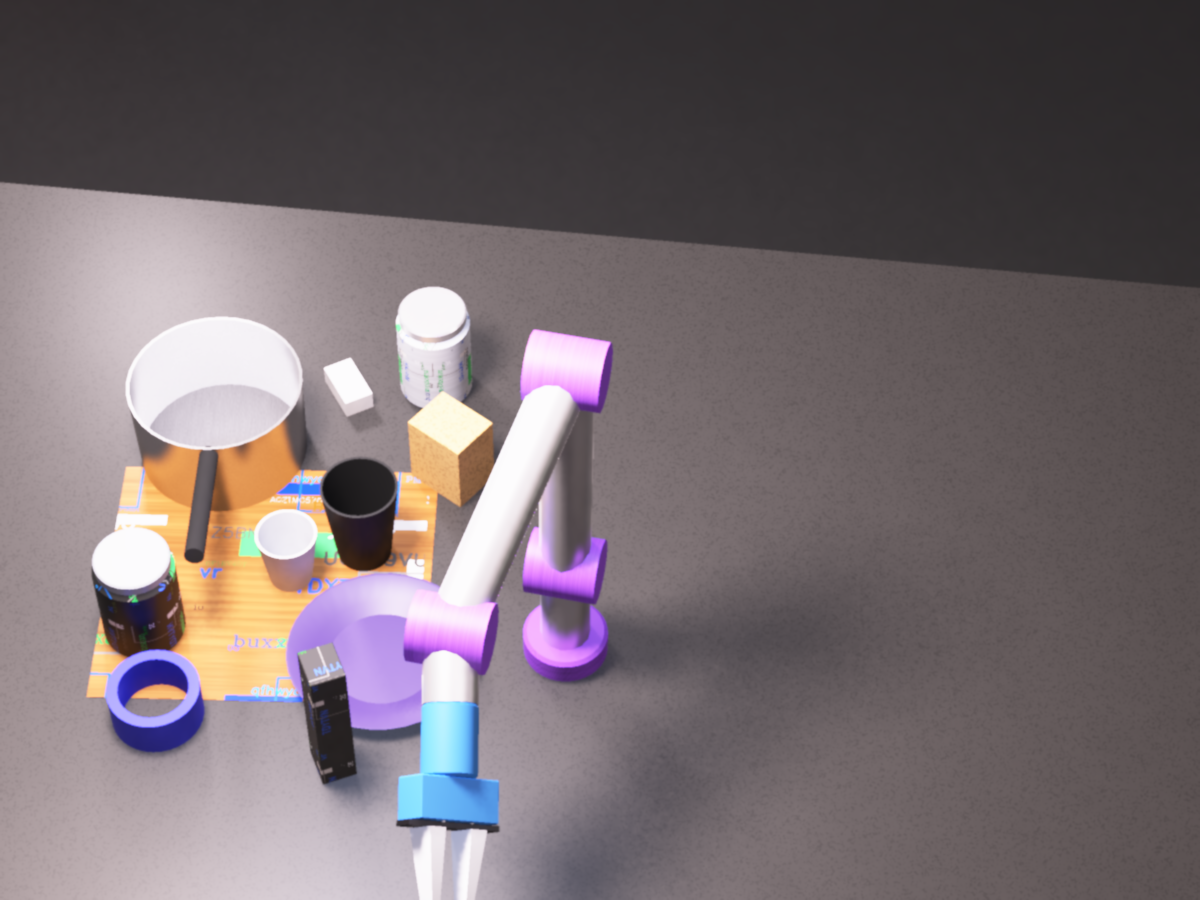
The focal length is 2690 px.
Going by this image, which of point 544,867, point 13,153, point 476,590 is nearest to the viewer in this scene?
point 476,590

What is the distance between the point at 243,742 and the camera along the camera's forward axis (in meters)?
2.89

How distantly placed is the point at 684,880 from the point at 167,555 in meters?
0.65

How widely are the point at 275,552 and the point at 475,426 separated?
26.6 cm

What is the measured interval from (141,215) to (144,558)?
2.178 feet

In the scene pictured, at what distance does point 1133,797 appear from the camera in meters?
2.86

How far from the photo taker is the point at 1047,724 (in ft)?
9.56

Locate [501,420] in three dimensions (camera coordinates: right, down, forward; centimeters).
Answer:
(-11.7, -3.5, 318.5)

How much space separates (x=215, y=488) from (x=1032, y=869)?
1.00m

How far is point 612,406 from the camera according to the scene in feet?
10.50

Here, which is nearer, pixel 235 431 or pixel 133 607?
pixel 133 607

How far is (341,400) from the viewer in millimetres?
3182

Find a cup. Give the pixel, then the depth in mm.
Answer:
(361, 510), 3053 mm

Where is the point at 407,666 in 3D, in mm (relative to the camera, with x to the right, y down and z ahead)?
(-211, 237, 2952)

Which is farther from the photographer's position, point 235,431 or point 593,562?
point 235,431

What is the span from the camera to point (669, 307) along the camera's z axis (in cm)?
330.4

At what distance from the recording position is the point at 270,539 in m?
3.01

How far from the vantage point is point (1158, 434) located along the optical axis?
125.19 inches

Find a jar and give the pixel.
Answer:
(138, 592)
